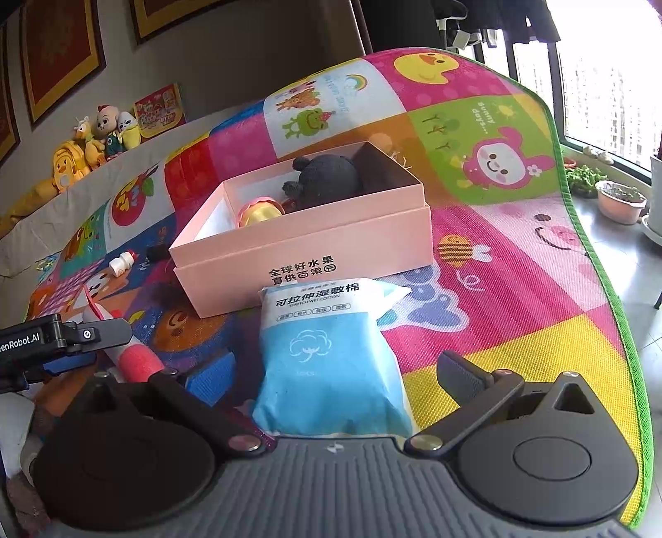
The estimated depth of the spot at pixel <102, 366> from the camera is 21.5 centimetres.
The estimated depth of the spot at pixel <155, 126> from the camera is 109.1 centimetres.
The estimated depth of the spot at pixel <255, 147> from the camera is 42.8 centimetres.
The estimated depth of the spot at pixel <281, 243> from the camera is 21.6 centimetres.
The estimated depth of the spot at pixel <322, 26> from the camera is 63.6 centimetres.
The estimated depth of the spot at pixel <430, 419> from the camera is 13.5 centimetres.
